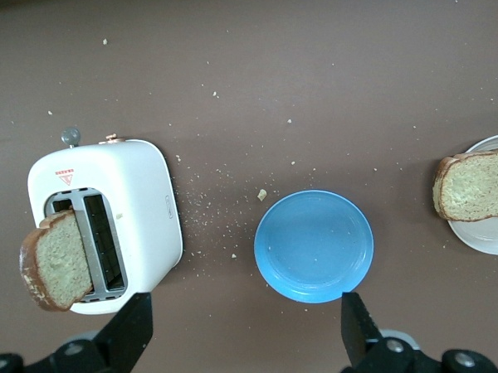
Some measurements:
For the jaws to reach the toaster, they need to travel 179 mm to the left, 36 mm up and 234 mm forward.
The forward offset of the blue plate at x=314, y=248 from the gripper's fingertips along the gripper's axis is 382 mm.
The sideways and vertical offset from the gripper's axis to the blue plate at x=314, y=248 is 88 mm to the right and 93 mm down.
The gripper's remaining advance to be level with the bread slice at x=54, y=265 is 192 mm.
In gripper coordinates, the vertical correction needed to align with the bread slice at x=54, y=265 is 55 mm down.
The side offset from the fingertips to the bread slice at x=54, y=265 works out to 233 mm to the left.
